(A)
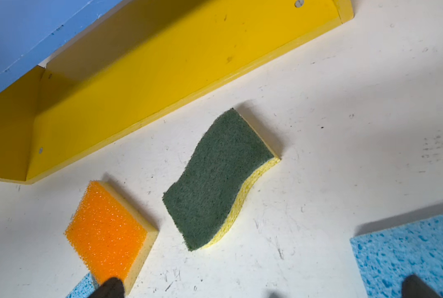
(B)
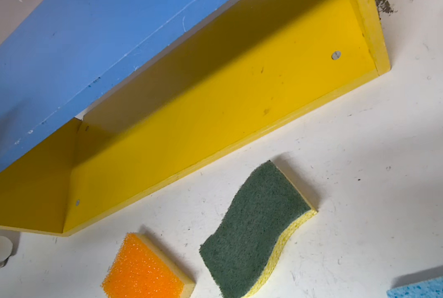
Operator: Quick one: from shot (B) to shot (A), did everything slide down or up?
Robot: up
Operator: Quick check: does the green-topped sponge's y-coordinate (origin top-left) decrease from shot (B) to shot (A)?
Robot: yes
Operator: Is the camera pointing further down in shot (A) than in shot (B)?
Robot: yes
